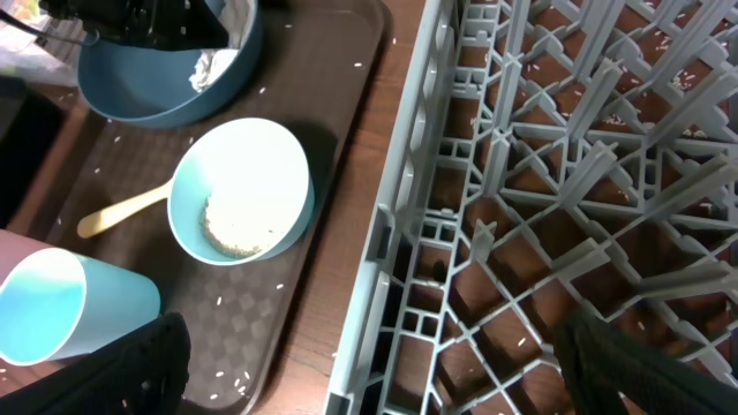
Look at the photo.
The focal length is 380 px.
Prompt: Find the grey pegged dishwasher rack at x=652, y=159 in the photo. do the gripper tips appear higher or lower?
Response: lower

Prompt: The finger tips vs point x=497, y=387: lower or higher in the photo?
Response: higher

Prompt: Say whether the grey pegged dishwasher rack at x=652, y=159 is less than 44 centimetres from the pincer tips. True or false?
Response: true

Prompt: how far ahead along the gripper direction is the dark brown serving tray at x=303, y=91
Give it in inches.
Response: 11.8 inches

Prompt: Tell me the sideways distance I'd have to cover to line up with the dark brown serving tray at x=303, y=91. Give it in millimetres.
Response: 61 millimetres left

